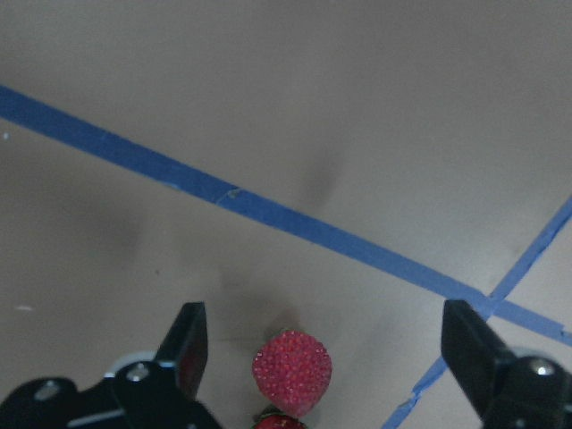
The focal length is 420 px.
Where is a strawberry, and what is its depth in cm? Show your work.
Position in the image: (292, 365)
Edge pixels: (267, 343), (320, 397)
Apparent span = √((320 − 267)² + (397 − 343)²) = 76 px
Physical span ≈ 3.0 cm
Distance = focal length × physical span ÷ apparent span = 420 × 3.0 ÷ 76 = 16.6 cm
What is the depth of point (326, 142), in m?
0.15
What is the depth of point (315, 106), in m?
0.14
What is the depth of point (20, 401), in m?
0.09
